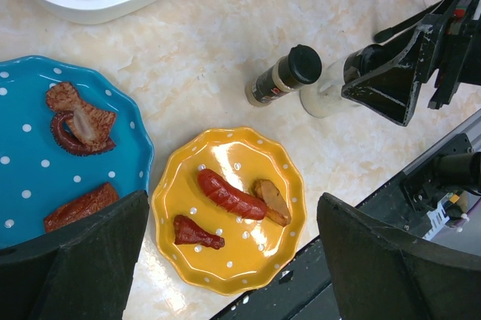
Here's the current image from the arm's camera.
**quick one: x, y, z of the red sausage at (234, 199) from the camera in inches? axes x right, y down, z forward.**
(0.2, 1.7, 13.0)

